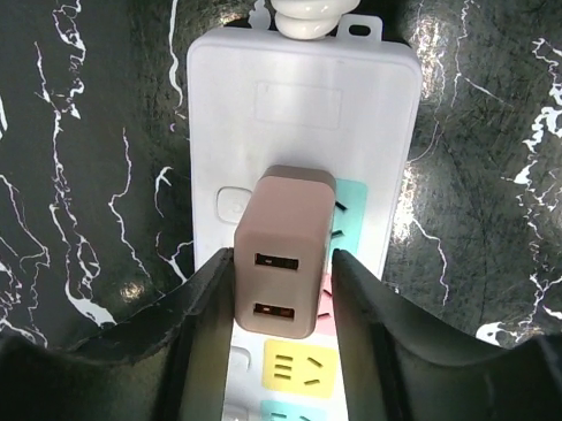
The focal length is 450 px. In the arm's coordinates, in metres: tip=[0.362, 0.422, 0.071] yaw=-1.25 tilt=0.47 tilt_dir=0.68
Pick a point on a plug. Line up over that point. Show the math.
Plug: pixel (285, 229)
Spot straight below the gripper: (282, 261)
Error right in the picture ≈ 0.003 m
Error up in the picture ≈ 0.020 m
Picture right, in the arm's axes = (cos(yaw), sin(yaw)) = (cos(-1.25), sin(-1.25)) = (0.315, -0.949)
Picture up, in the arm's axes = (-sin(yaw), cos(yaw)) = (0.949, 0.315)
Move = error right × picture right + error up × picture up = 0.003 × (0.315, -0.949) + 0.020 × (0.949, 0.315) = (0.020, 0.003) m
Goal = tip + move = (0.362, 0.422) + (0.020, 0.003) = (0.382, 0.425) m
Distance to move = √(0.020² + 0.003²) = 0.02022 m
Lined up before the move (within 0.02 m)? 0.02022 ≥ 0.02, so no
